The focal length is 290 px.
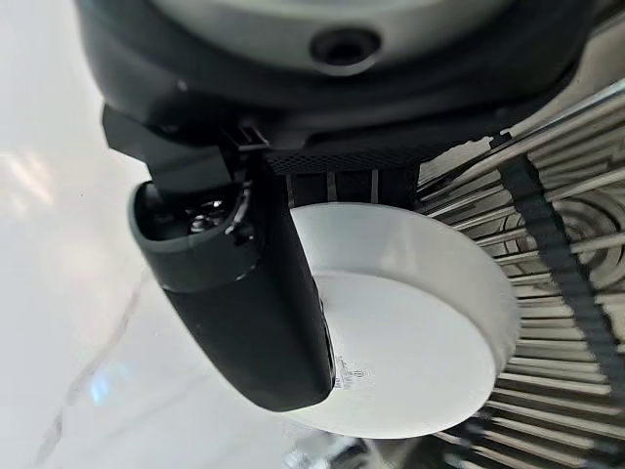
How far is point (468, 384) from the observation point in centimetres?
15.3

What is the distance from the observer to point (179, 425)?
396 millimetres

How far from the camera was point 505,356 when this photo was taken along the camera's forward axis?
0.145 metres

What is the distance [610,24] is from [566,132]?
3.3cm

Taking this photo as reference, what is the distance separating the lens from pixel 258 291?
60mm

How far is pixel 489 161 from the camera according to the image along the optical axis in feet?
0.439

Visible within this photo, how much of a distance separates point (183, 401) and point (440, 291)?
405 millimetres

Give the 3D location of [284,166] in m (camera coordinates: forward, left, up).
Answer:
(0.086, 0.008, 0.023)

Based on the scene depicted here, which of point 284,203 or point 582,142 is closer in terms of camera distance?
point 284,203

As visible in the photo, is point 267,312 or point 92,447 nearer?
point 267,312

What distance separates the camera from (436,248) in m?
0.131

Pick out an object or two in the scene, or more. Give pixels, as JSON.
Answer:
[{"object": "plate", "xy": [420, 342]}]

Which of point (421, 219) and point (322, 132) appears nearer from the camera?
point (322, 132)

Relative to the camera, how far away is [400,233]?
0.129m

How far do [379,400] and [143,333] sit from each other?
34.4 centimetres

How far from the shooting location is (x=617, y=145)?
97 mm

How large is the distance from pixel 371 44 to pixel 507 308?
148 mm

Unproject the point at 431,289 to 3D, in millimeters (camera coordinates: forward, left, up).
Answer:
(128, -52, -19)
